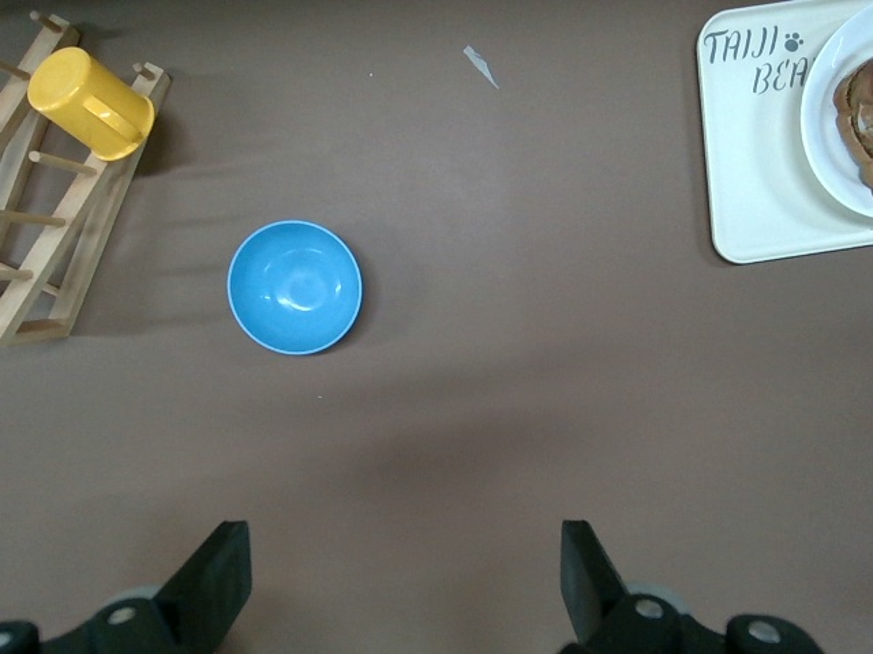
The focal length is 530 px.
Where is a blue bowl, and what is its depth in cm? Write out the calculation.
Position in the image: (295, 286)
Opposite edges: (228, 288), (362, 288)
Size in the image = 362 - 228 = 134 px
True size ~ 13.3 cm
Distance = focal length * true size / size in the image = 530 * 13.3 / 134 = 52.6 cm
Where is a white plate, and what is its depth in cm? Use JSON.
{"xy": [847, 48], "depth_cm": 55.3}
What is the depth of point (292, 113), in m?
0.559
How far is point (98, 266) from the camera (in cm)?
57.5
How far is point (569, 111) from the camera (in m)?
0.564
